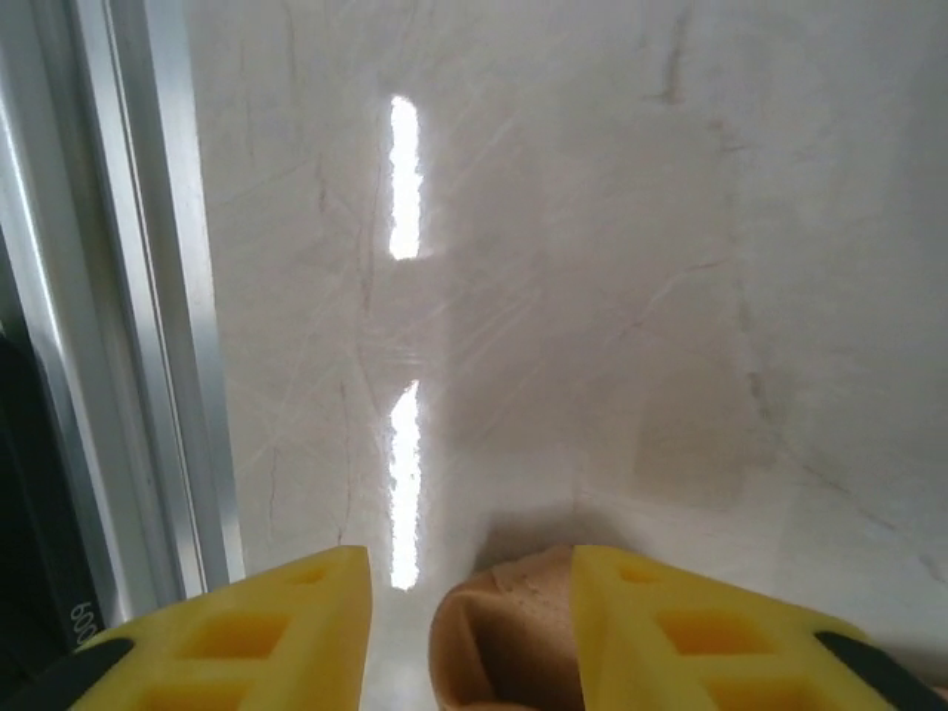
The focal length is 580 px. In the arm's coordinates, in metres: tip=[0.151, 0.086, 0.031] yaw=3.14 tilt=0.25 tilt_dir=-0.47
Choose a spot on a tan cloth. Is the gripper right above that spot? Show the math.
Tan cloth: pixel (501, 628)
Spot straight below the gripper: (493, 504)
Offset right in the picture ~ 0.003 m
Offset up in the picture ~ -0.022 m
Picture right, in the arm's axes = (cos(yaw), sin(yaw)) = (cos(3.14), sin(3.14)) = (-1.000, 0.002)
Picture up, in the arm's axes = (-sin(yaw), cos(yaw)) = (-0.002, -1.000)
Move = offset right * picture right + offset up * picture up = 0.003 * (-1.000, 0.002) + (-0.022) * (-0.002, -1.000) = (-0.003, 0.022) m
Target = tip + move = (0.151, 0.086) + (-0.003, 0.022) = (0.148, 0.108) m
Distance to move = sqrt((-0.003)**2 + 0.022**2) = 0.022 m
Lined up (within 0.02 m)? 0.022 >= 0.02, so no
